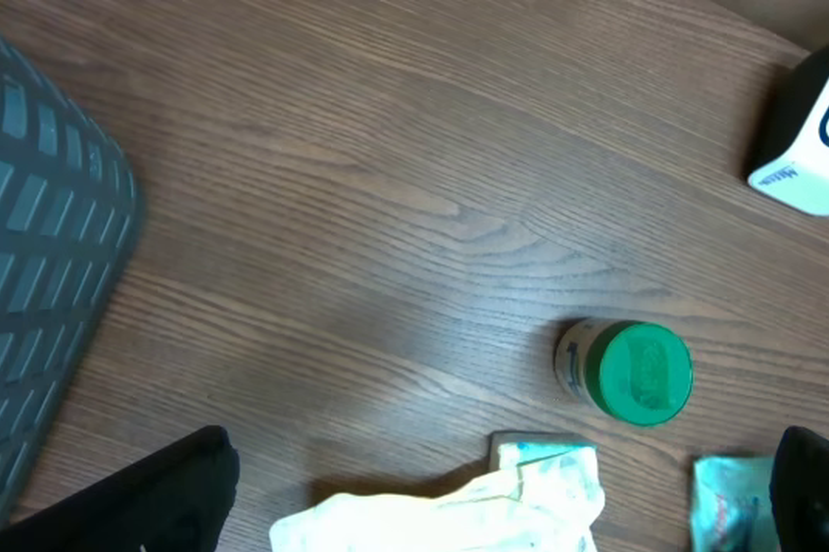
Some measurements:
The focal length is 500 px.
Give the distance from the end effector fingertips to the grey basket at (62, 192).
[a] 5.6 inches
[b] 9.3 inches
Answer: [b]
